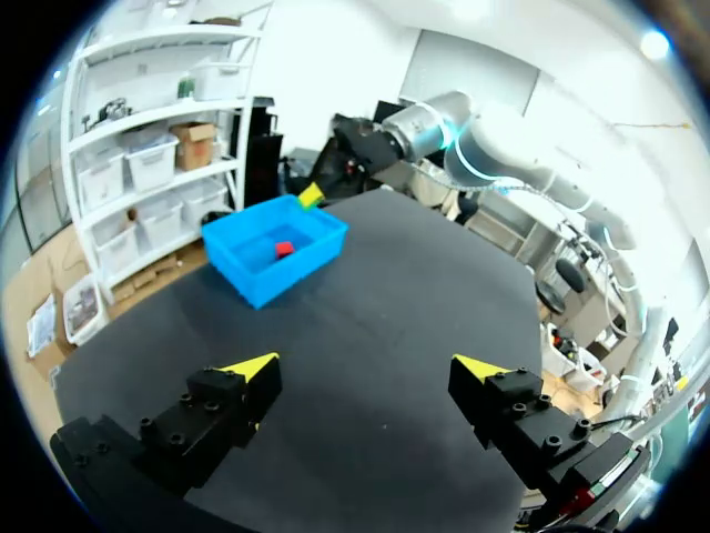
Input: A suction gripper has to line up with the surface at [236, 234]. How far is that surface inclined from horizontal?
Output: 85°
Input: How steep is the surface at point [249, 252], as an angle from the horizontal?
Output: 3°
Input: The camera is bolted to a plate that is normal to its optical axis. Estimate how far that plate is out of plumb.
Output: 38°
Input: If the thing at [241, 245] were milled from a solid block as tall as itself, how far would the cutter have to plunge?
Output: 6.8cm
